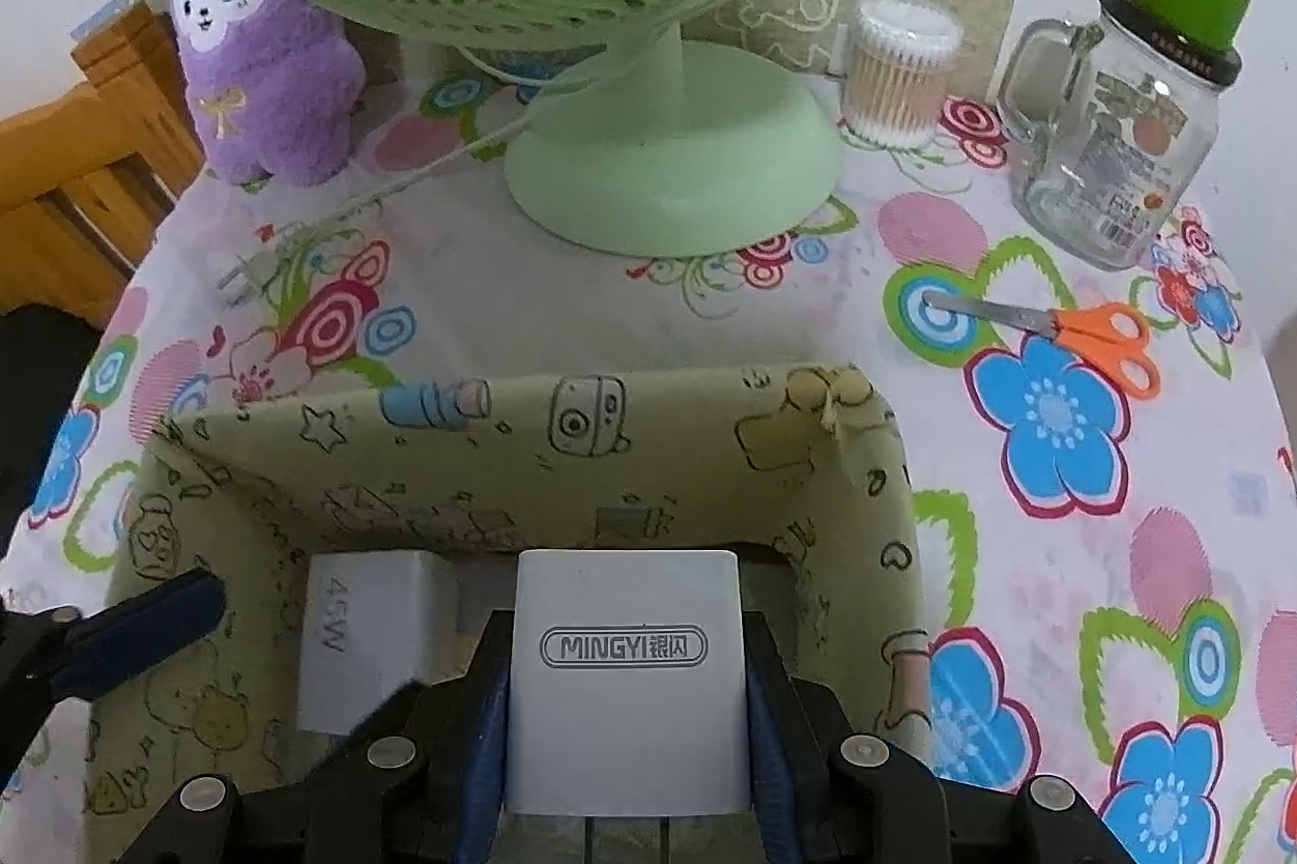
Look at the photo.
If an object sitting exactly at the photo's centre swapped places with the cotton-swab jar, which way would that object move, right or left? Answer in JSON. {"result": "right"}
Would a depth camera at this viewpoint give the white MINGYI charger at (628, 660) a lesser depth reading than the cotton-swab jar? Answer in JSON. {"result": "yes"}
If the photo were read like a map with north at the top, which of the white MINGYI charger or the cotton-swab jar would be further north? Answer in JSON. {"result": "the cotton-swab jar"}
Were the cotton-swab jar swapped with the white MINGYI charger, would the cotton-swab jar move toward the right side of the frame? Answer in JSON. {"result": "no"}
